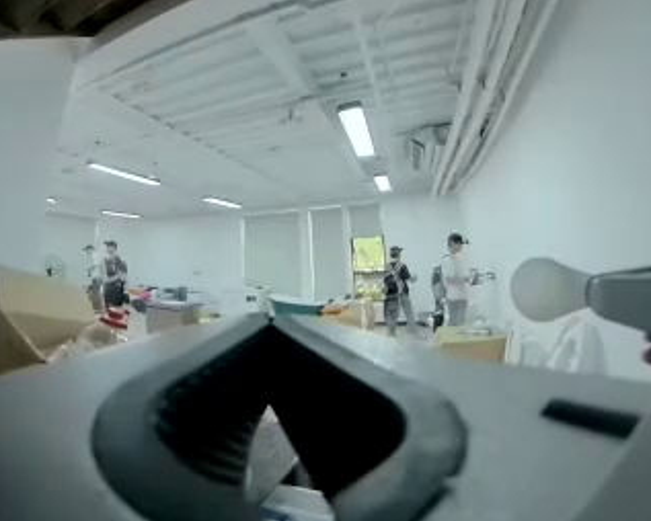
Measure the spot at [419, 300] to the spot at [148, 124], straight line. I need it in meters.
=> That's roughly 4.82 meters.
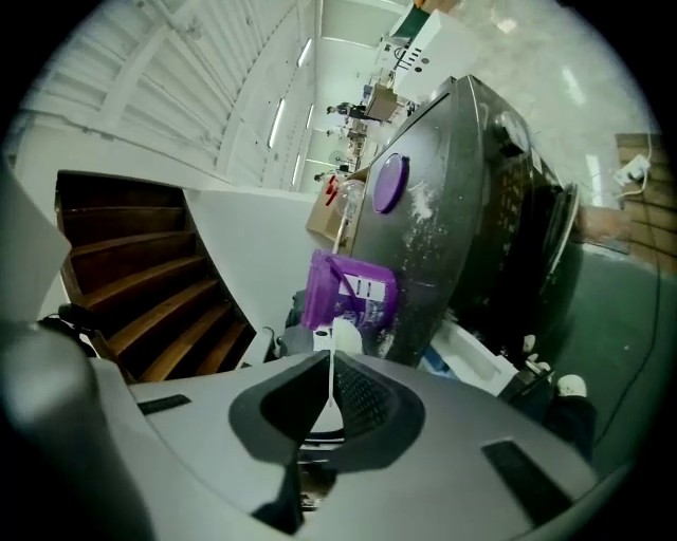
Measure the spot at [389, 314] to the spot at [473, 217], straight line. I need it in meters.
=> That's roughly 0.20 meters.
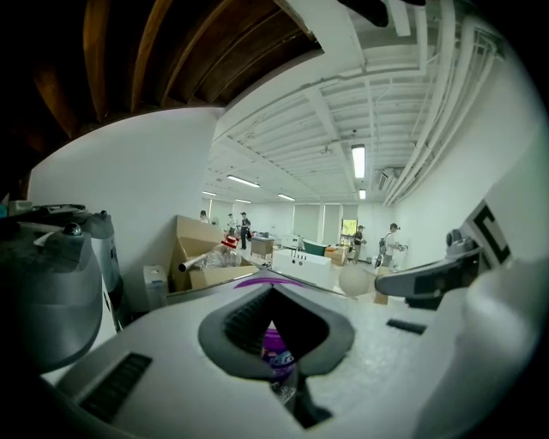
Measure the spot at [335, 207] to the spot at [239, 270], straight line. I need it in meters.
=> That's roughly 4.65 meters.
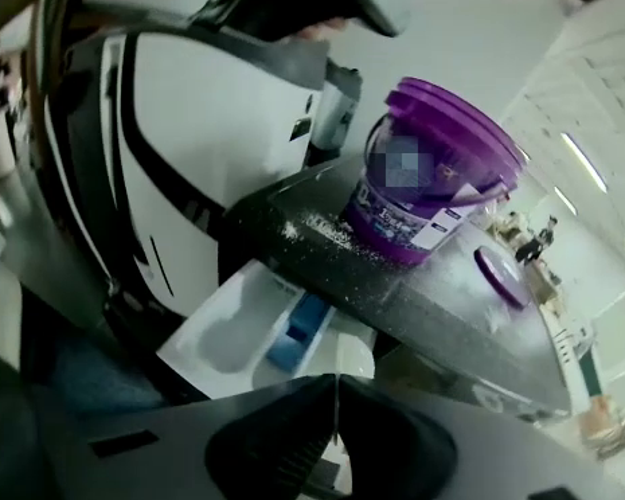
Measure the spot at [317, 171] to the spot at [386, 186], straight line. I need it in meters.
=> That's roughly 0.16 meters.
